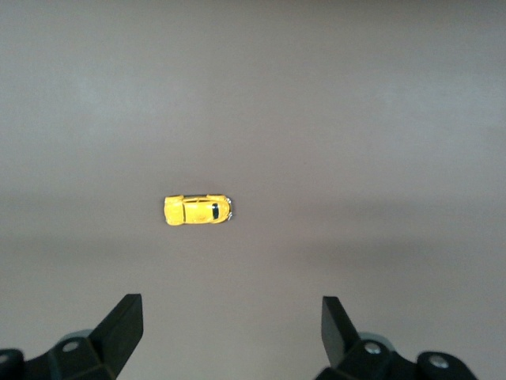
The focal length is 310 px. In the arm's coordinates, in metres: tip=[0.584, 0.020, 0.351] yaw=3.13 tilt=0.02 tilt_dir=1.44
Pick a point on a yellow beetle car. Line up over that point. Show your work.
Yellow beetle car: at (211, 209)
Spot straight below the gripper: (246, 198)
Error right in the picture ≈ -0.055 m
Error up in the picture ≈ -0.012 m
Picture right, in the arm's axes = (cos(yaw), sin(yaw)) = (cos(3.13), sin(3.13)) = (-1.000, 0.012)
Picture up, in the arm's axes = (-sin(yaw), cos(yaw)) = (-0.012, -1.000)
Move = error right × picture right + error up × picture up = -0.055 × (-1.000, 0.012) + (-0.012) × (-0.012, -1.000) = (0.055, 0.011) m
New position = tip + move = (0.584, 0.020) + (0.055, 0.011) = (0.639, 0.031) m
Length of the move = √(0.055² + 0.011²) = 0.056 m
Lined up before moving (within 0.02 m)? 0.056 ≥ 0.02, so no
